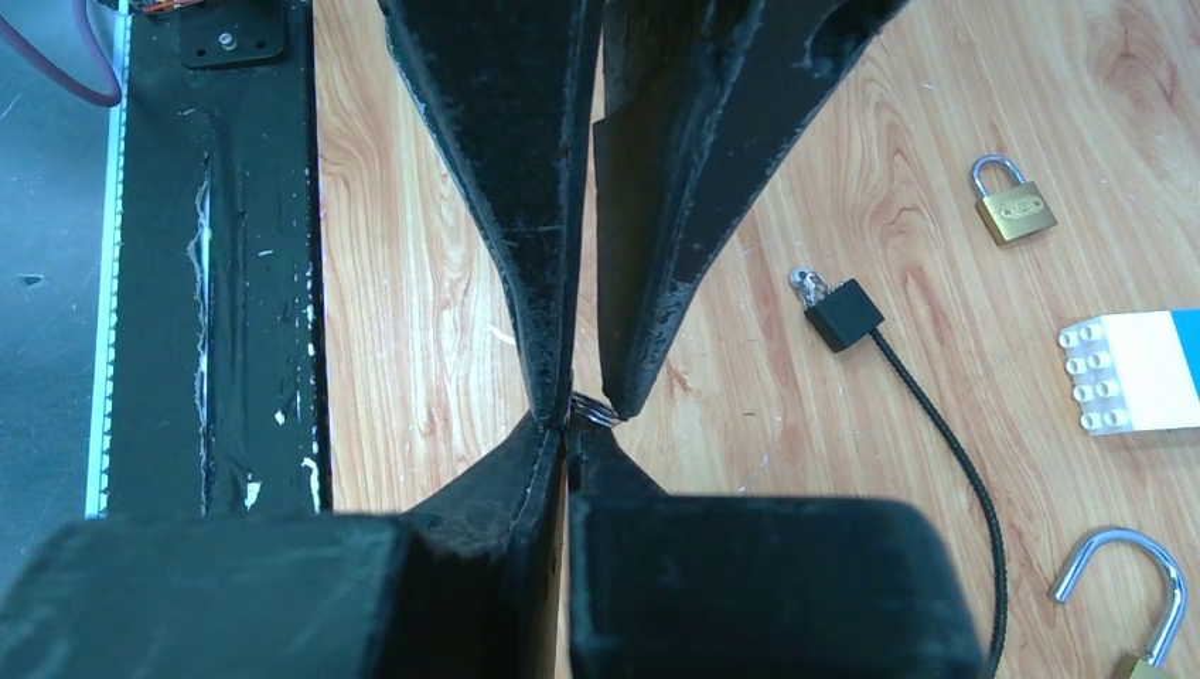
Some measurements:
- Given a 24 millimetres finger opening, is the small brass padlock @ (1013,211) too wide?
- Yes
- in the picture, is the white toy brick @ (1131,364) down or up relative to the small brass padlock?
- Down
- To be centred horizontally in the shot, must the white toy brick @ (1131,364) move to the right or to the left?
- Left
